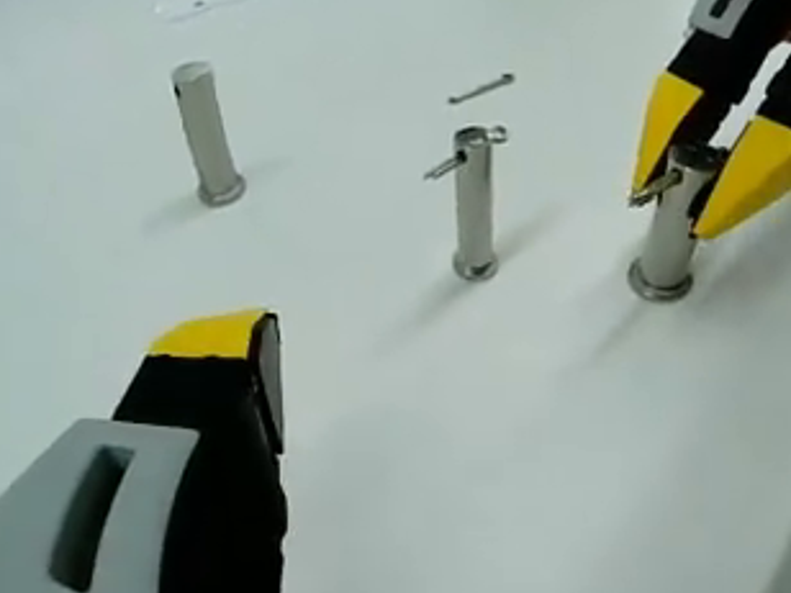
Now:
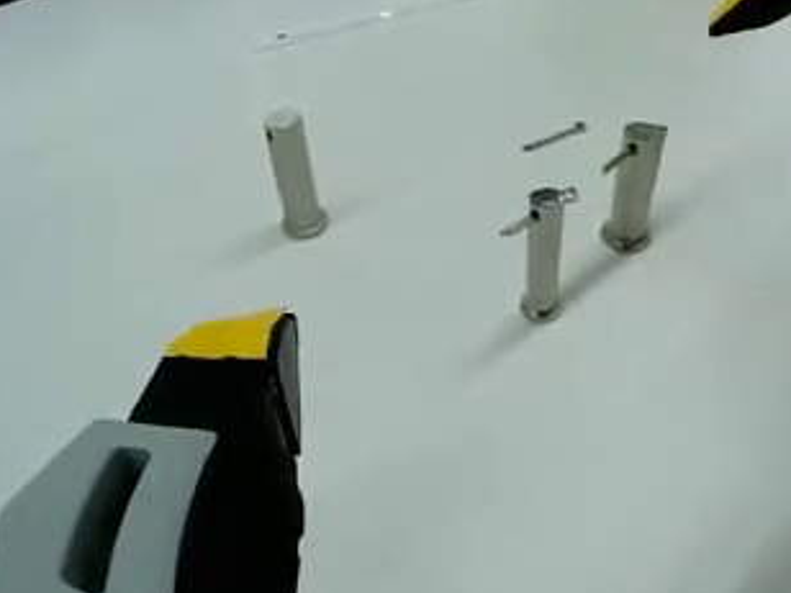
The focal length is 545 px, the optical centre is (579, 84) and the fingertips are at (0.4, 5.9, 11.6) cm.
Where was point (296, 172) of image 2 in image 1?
[208, 133]
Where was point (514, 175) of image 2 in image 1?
[437, 132]
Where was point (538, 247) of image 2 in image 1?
[465, 194]
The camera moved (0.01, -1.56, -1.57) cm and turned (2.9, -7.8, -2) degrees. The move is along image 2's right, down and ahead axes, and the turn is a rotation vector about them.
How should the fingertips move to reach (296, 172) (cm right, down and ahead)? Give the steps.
In image 1: (208, 133)
Lens distortion: too large to triangulate
Depth by eye ≈ 23.4 cm
Right of the camera ≈ -13.6 cm
Down from the camera ≈ 4.2 cm
Offset = (right, down, depth) - fingertips = (-13.6, 4.2, 23.4) - (0.4, 5.9, 11.6) = (-14.0, -1.7, 11.8) cm
If I closed now, would that point be between the fingertips? no
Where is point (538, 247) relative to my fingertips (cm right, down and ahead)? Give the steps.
In image 1: (465, 194)
Lens distortion: too large to triangulate
Depth by eye ≈ 20.5 cm
Right of the camera ≈ -1.6 cm
Down from the camera ≈ 6.3 cm
Offset = (right, down, depth) - fingertips = (-1.6, 6.3, 20.5) - (0.4, 5.9, 11.6) = (-2.0, 0.4, 8.9) cm
If I closed now, would that point be between the fingertips? no
